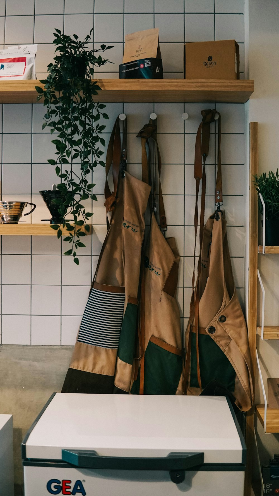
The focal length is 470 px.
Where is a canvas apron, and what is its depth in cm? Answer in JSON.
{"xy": [215, 298], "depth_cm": 156.8}
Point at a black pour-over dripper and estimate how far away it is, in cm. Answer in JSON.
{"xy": [51, 205], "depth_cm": 150.6}
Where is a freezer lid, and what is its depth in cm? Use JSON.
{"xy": [135, 427], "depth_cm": 129.4}
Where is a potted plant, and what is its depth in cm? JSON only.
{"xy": [75, 128], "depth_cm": 145.2}
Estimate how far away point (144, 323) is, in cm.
158.3
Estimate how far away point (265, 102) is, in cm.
155.9
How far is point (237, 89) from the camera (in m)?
1.471
